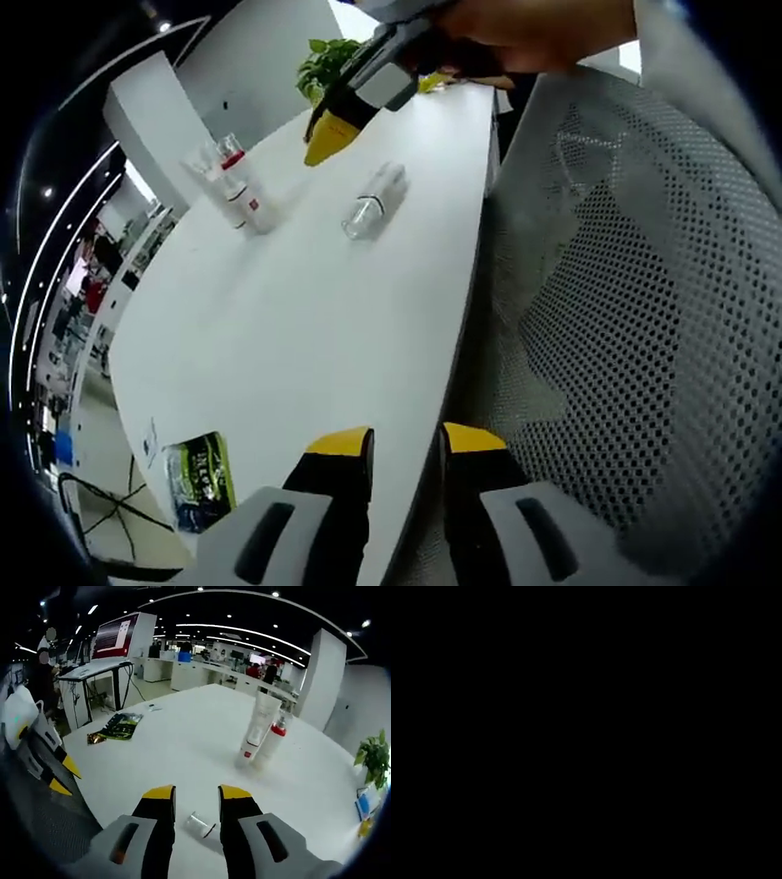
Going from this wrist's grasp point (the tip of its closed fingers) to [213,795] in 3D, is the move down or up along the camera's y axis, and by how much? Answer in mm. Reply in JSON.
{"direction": "down", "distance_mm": 73}

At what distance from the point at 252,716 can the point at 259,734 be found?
4.5 centimetres

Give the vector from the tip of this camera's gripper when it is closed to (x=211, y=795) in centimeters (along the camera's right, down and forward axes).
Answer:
(1.8, 7.3, 10.0)

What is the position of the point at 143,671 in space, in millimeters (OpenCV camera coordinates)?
(-1651, -1806, 3466)

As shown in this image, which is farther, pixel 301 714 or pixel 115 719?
pixel 301 714

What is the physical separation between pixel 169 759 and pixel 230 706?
0.493 metres

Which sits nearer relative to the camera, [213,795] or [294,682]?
[213,795]

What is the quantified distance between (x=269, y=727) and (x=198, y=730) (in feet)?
0.731

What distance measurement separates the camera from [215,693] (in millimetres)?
819

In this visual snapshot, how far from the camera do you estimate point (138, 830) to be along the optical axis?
0.044 metres

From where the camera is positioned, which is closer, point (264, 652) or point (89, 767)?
point (89, 767)

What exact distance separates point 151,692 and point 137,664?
173.1cm

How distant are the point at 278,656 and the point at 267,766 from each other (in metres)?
6.316

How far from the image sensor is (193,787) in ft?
0.784

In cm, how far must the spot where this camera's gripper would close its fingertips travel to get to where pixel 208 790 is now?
12.7

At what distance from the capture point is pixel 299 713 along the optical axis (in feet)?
6.500

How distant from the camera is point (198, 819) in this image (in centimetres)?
16.5

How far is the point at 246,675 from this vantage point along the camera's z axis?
2.847 m

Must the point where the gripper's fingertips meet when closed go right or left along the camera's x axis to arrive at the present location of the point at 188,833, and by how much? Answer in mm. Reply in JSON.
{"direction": "left", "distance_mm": 24}

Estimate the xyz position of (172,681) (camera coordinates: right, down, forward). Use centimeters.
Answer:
(-57.0, -118.1, 295.3)

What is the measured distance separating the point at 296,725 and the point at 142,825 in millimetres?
919

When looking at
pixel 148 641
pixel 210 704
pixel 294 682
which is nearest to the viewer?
pixel 210 704

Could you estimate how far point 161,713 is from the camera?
47.1 centimetres

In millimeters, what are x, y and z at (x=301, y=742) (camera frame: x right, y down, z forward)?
(527, 63, 484)

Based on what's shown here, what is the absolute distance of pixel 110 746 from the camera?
0.279 m

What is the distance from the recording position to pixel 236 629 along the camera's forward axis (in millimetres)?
3680

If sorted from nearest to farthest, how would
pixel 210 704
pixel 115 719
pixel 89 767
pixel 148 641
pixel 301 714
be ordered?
pixel 89 767
pixel 115 719
pixel 210 704
pixel 301 714
pixel 148 641
